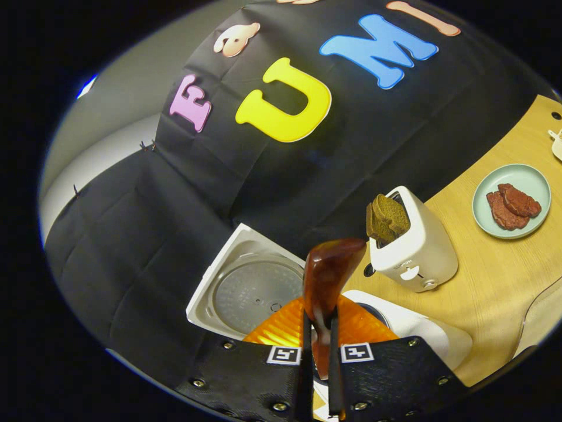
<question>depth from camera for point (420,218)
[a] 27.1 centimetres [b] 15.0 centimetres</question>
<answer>[a] 27.1 centimetres</answer>
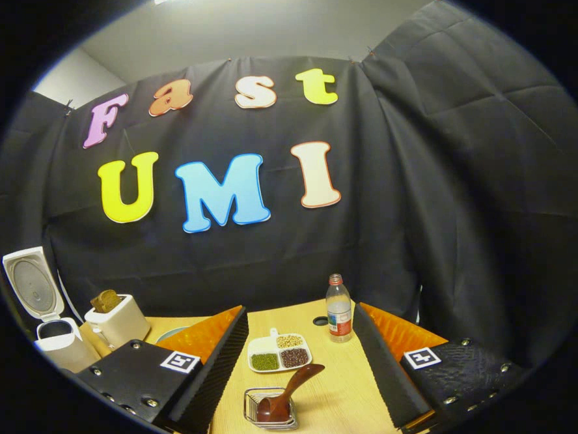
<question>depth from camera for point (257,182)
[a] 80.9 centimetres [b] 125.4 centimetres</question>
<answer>[a] 80.9 centimetres</answer>
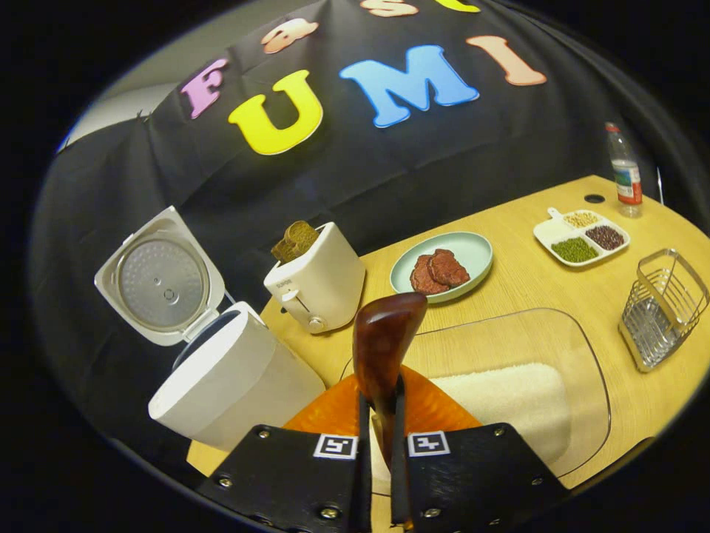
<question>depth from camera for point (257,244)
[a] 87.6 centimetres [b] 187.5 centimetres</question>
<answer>[a] 87.6 centimetres</answer>
